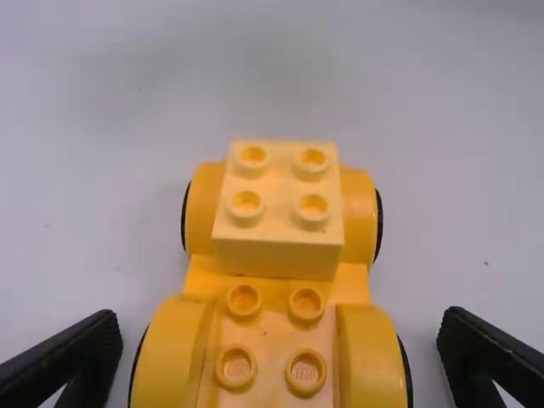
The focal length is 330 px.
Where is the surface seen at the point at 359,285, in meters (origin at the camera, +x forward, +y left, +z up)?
(0.093, -0.023, -0.022)

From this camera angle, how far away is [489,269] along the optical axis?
0.118 m

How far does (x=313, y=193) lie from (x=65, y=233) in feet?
0.319

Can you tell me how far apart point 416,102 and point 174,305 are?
163mm

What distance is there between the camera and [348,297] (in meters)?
0.091

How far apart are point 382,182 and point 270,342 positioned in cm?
8.8

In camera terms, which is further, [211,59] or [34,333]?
[211,59]

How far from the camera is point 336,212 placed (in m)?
0.085

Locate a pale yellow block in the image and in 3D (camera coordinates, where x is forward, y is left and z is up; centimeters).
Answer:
(277, 256), at (8.5, 0.0, -1.3)

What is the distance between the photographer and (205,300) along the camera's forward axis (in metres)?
0.084

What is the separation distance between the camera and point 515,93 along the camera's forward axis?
18.8 centimetres

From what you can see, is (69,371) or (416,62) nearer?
(69,371)

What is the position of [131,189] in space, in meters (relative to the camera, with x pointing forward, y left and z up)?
(0.137, 0.061, 0.007)

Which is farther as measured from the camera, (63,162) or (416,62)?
(416,62)

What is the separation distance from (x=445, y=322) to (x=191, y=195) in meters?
0.080

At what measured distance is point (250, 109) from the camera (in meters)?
0.172

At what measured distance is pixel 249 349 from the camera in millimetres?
79

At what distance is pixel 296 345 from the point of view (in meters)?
0.083
